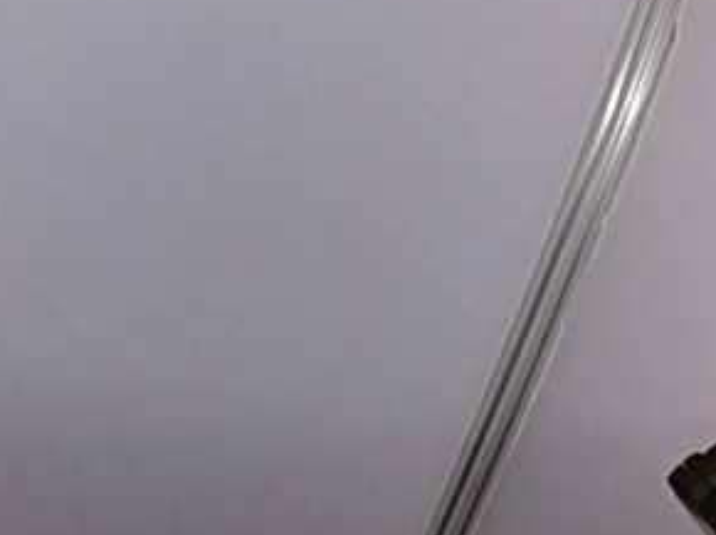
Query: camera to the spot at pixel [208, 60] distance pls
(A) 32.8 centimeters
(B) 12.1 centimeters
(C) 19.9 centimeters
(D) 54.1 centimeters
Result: D
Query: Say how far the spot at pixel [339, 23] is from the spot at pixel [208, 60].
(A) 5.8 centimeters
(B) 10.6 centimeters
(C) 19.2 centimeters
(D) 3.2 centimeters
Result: B
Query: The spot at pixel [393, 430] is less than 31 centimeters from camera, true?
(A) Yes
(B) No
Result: B
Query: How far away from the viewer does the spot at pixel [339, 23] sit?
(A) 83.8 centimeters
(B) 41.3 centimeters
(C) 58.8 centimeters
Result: C
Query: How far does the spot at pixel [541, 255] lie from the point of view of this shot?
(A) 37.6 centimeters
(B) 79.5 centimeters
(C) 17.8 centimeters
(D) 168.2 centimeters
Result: B
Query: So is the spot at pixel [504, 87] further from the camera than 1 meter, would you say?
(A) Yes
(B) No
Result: B
